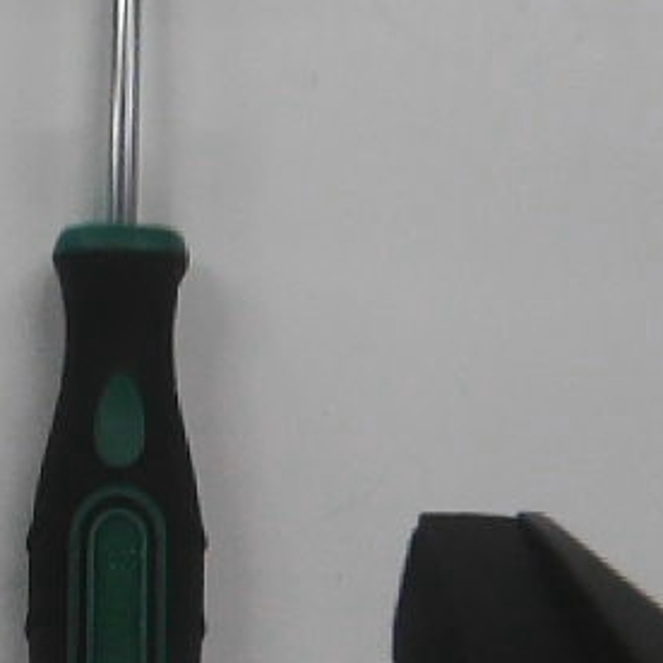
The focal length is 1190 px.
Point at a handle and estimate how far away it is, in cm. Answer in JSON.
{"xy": [118, 541], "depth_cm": 22.2}
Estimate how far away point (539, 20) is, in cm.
23.8
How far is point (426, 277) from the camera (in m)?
0.23
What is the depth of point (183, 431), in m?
0.23
